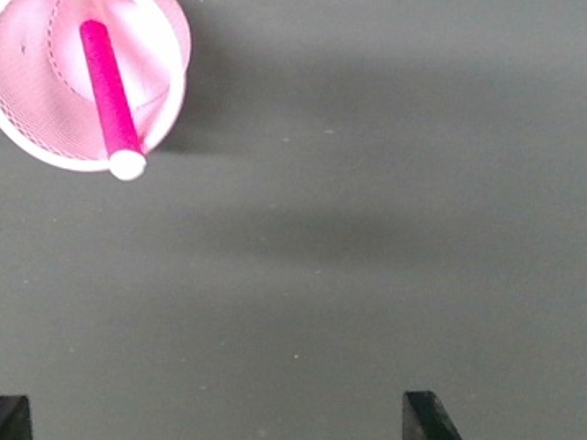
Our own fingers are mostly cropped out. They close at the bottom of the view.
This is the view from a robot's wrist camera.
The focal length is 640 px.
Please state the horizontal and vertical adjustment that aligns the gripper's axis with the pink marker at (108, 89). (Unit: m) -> left 0.059 m; up 0.099 m
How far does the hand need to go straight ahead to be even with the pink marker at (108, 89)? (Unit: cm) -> around 13.2 cm
